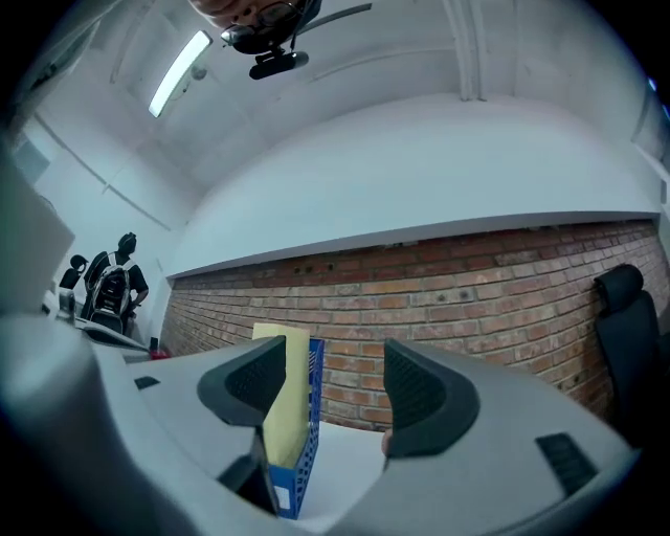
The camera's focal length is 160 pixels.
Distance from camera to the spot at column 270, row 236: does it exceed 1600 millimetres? No
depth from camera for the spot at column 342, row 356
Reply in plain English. Roughly 537 millimetres from the viewpoint.
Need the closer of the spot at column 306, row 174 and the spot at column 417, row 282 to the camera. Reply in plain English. I'd say the spot at column 417, row 282.
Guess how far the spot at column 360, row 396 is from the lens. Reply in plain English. Estimated at 451 millimetres.
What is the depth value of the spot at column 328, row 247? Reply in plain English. About 666 millimetres.
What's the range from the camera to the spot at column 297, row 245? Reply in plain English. Roughly 666 millimetres from the viewpoint.
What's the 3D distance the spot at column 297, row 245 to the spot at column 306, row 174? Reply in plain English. Just about 527 millimetres.
